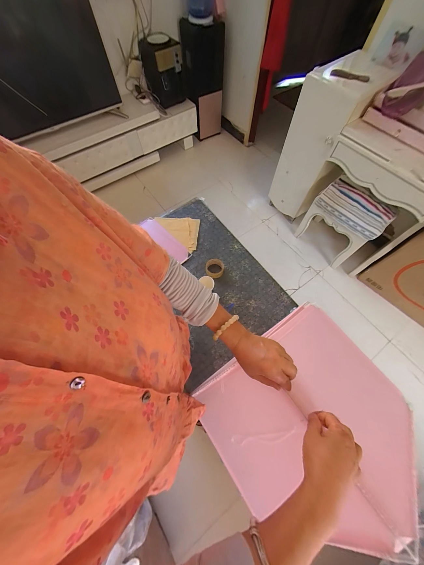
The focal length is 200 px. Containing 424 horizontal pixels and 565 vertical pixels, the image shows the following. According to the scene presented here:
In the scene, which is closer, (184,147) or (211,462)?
(211,462)

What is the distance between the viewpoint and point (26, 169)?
0.552 feet

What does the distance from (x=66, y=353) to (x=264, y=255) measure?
156.1cm

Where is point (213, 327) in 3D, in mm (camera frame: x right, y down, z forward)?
(2, 85, 376)

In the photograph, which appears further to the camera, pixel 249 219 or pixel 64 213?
pixel 249 219

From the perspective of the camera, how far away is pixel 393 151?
949 mm

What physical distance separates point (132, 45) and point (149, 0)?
258mm

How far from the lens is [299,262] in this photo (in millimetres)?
1549

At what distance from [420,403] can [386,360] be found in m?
0.286

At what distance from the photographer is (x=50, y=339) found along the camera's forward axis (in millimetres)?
145

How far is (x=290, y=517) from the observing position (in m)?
0.229

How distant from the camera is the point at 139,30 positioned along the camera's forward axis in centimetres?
141.3

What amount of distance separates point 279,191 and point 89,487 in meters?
1.846

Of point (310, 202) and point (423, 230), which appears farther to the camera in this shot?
point (310, 202)

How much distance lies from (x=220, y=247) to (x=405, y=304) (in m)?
1.370

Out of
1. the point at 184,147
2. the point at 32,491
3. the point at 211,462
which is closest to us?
the point at 32,491

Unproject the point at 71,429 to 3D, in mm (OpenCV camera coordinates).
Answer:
(-105, 110, 149)

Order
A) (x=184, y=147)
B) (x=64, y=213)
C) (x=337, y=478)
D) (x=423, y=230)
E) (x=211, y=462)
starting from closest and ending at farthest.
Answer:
(x=64, y=213) < (x=337, y=478) < (x=211, y=462) < (x=423, y=230) < (x=184, y=147)

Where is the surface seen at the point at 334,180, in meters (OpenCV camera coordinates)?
(0.780, -0.652, 1.271)

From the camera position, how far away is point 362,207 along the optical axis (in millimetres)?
1202

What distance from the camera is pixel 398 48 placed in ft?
3.341

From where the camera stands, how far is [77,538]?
0.143m

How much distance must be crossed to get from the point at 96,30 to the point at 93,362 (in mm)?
2142
